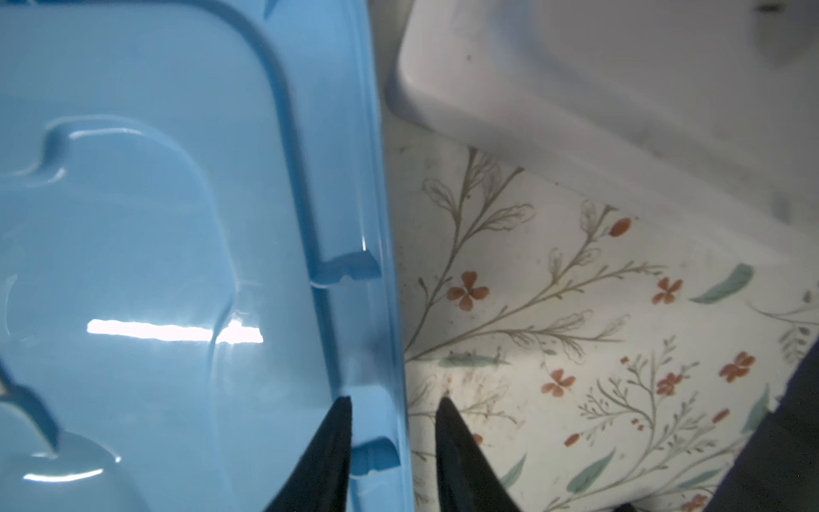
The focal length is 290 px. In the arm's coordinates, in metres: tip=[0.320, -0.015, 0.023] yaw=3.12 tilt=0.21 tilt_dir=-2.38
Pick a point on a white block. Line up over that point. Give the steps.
White block: pixel (621, 88)
Going straight down, the gripper lands at: (387, 387)
Offset right in the picture ≈ 0.070 m
Offset up in the picture ≈ 0.093 m
Picture right, in the arm's axes = (cos(yaw), sin(yaw)) = (cos(3.12), sin(3.12)) = (-1.000, 0.022)
Picture up, in the arm's axes = (-sin(yaw), cos(yaw)) = (-0.022, -1.000)
Move = offset right × picture right + offset up × picture up = 0.070 × (-1.000, 0.022) + 0.093 × (-0.022, -1.000) = (-0.072, -0.091) m
Target = tip + move = (0.320, -0.015) + (-0.072, -0.091) = (0.248, -0.106) m
Distance to move = √((-0.072)² + (-0.091)²) = 0.116 m
Lined up before the move (within 0.02 m)? 0.116 ≥ 0.02, so no
